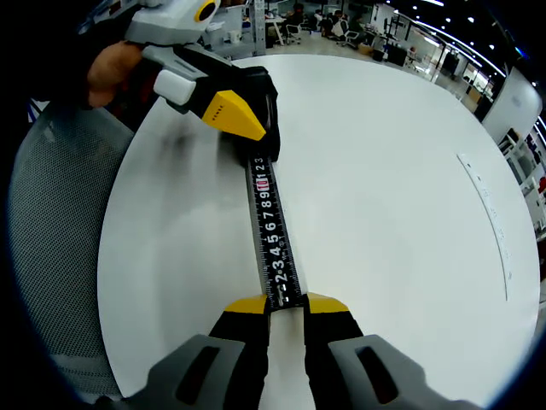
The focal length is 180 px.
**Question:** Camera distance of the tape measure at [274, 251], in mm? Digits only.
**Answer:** 126

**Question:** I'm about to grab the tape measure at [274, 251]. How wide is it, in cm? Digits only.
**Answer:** 2.4

